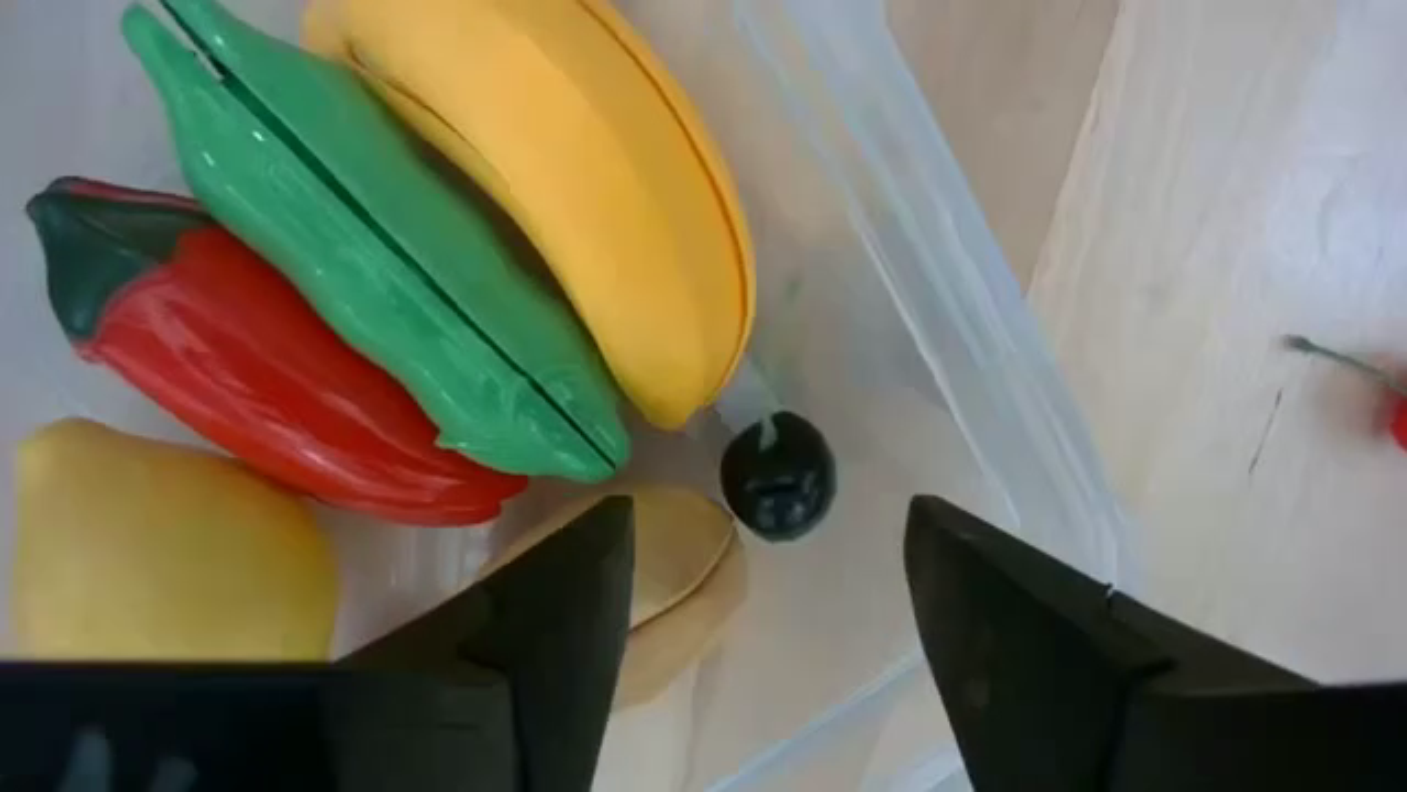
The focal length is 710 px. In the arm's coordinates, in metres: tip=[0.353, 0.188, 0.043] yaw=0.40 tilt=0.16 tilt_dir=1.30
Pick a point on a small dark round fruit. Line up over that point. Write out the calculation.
Small dark round fruit: at (779, 476)
Spot straight below the gripper: (751, 476)
Gap right in the picture ≈ 0.004 m
Gap up in the picture ≈ 0.000 m
Picture right, in the arm's axes = (cos(yaw), sin(yaw)) = (cos(0.40), sin(0.40)) = (0.921, 0.389)
Picture up, in the arm's axes = (-sin(yaw), cos(yaw)) = (-0.389, 0.921)
Move = gap right * picture right + gap up * picture up = 0.004 * (0.921, 0.389) + 0.000 * (-0.389, 0.921) = (0.004, 0.002) m
New position = tip + move = (0.353, 0.188) + (0.004, 0.002) = (0.357, 0.190) m
Length of the move = sqrt(0.004^2 + 0.002^2) = 0.004 m
Lined up before moving (within 0.02 m)? 0.004 < 0.02, so yes
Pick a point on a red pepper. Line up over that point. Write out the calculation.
Red pepper: at (179, 309)
Spot straight below the gripper: (751, 476)
Gap right in the picture ≈ -0.089 m
Gap up in the picture ≈ 0.034 m
Picture right, in the arm's axes = (cos(yaw), sin(yaw)) = (cos(0.40), sin(0.40)) = (0.921, 0.389)
Picture up, in the arm's axes = (-sin(yaw), cos(yaw)) = (-0.389, 0.921)
Move = gap right * picture right + gap up * picture up = -0.089 * (0.921, 0.389) + 0.034 * (-0.389, 0.921) = (-0.095, -0.003) m
New position = tip + move = (0.353, 0.188) + (-0.095, -0.003) = (0.258, 0.185) m
Length of the move = sqrt((-0.095)^2 + (-0.003)^2) = 0.095 m
Lined up before moving (within 0.02 m)? 0.095 >= 0.02, so no
